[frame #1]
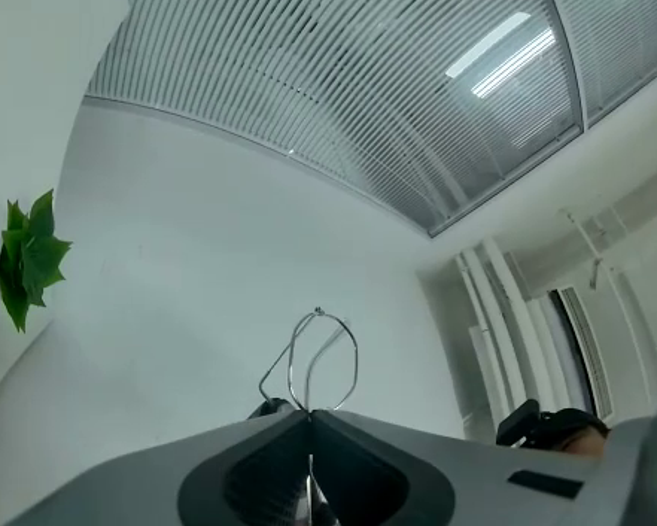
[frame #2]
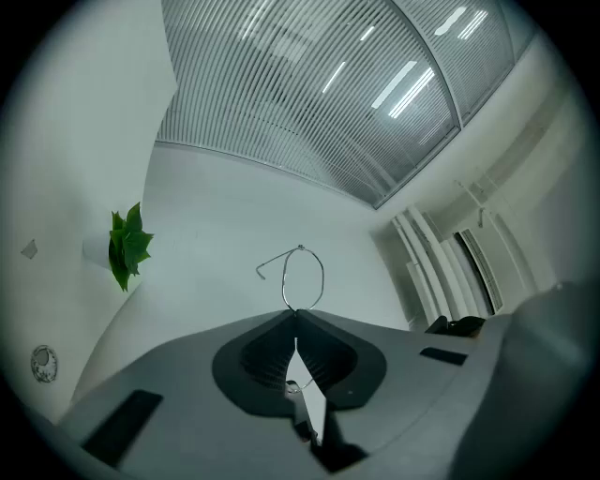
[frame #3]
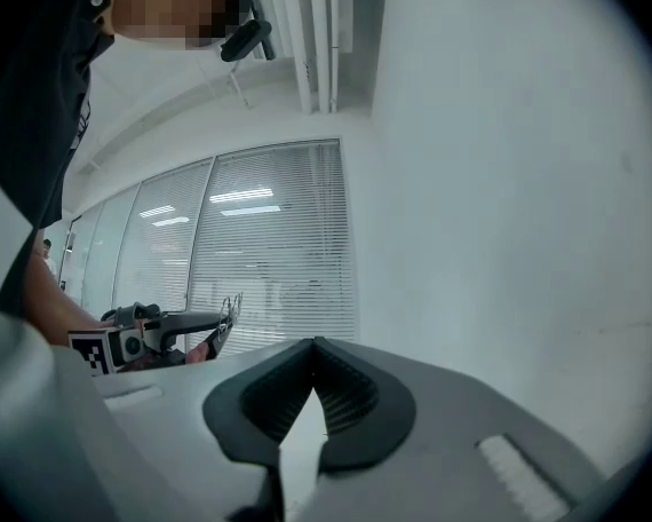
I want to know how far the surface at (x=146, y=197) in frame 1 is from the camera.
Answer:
about 61.3 cm
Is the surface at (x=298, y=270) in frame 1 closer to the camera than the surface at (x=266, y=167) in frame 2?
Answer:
no
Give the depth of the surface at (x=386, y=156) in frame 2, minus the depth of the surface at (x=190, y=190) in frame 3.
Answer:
-32.3 cm
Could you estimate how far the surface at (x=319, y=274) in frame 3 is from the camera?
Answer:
about 92.7 cm
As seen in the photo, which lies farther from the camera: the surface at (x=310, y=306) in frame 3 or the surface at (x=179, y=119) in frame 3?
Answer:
the surface at (x=179, y=119) in frame 3
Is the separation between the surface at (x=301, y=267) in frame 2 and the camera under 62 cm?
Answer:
no
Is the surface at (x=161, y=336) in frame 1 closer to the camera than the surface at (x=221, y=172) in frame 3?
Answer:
yes
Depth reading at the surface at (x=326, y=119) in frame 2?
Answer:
about 56.2 cm
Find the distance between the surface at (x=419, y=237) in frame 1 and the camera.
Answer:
about 126.2 cm
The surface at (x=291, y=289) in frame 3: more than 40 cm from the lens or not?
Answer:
yes
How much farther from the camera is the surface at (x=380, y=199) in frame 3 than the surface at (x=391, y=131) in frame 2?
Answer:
31.3 cm
